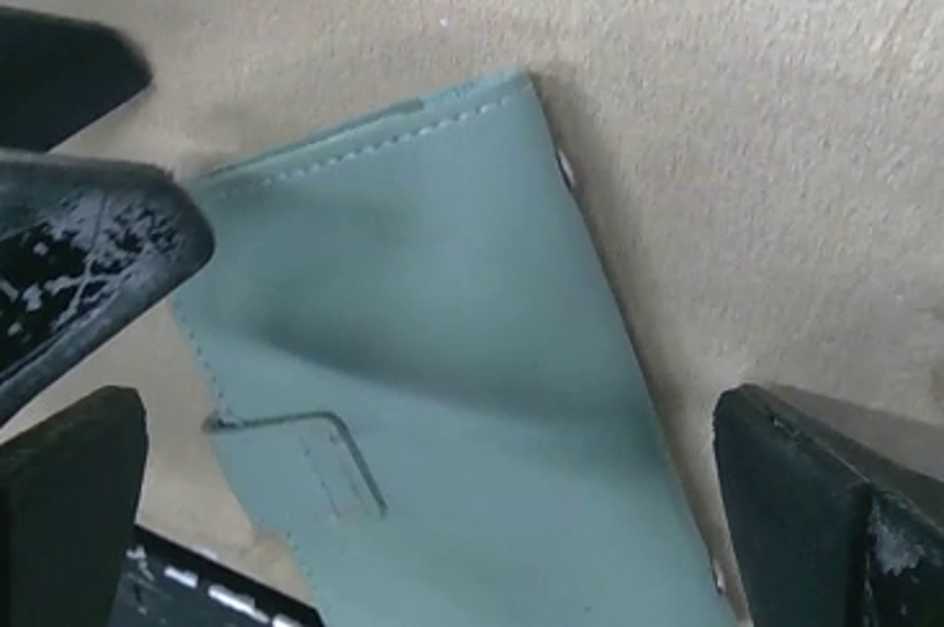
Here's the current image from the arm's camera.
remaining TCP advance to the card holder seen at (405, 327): 1.1 cm
